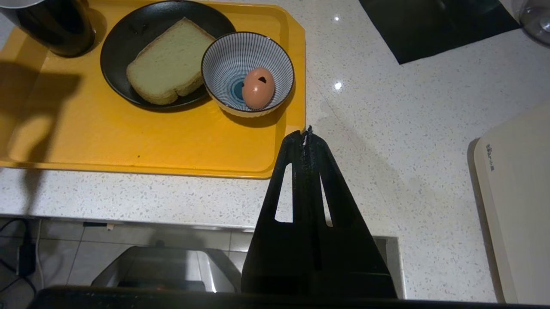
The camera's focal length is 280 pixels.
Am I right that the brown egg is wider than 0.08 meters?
No
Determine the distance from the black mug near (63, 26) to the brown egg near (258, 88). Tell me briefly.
Estimated: 0.283 meters.
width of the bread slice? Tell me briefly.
0.133 meters wide.
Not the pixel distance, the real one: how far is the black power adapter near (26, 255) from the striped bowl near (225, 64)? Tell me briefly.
Around 1.311 meters.
